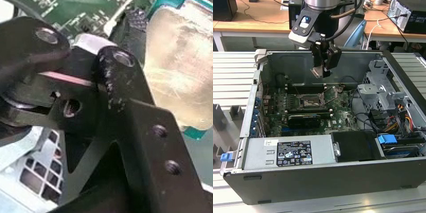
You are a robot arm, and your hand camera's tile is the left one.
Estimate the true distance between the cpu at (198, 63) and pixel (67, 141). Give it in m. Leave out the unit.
0.056

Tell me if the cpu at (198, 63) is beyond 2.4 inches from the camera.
yes

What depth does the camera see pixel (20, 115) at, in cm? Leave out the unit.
10.3

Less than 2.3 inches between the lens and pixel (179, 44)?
no

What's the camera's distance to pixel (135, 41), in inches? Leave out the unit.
5.0

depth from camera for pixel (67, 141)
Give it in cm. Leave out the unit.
11.3

